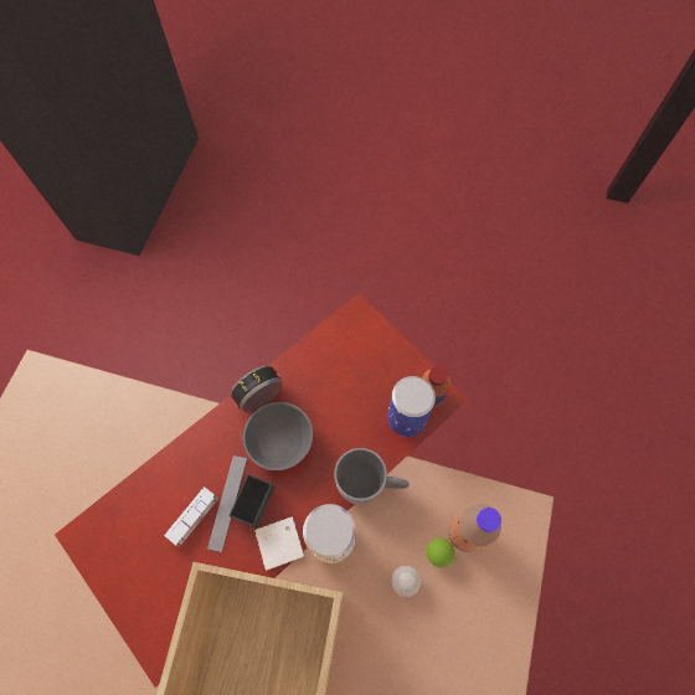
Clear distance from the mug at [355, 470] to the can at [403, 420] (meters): 0.063 metres
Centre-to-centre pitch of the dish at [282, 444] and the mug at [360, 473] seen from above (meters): 0.149 metres
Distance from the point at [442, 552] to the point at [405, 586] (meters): 0.074 metres
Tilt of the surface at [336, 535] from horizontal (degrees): 0°
